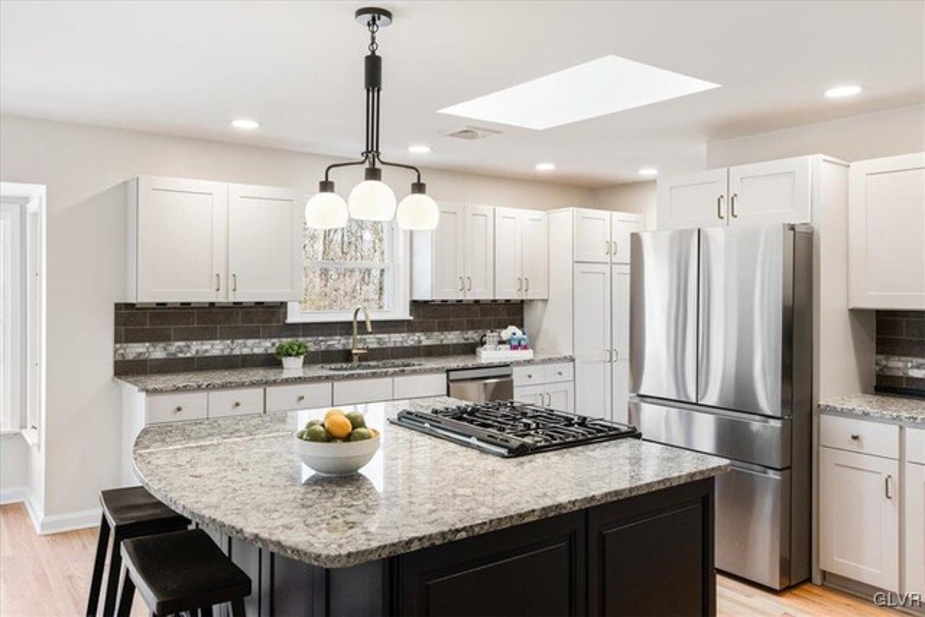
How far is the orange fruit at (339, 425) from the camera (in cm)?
206.8
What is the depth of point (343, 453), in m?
2.055
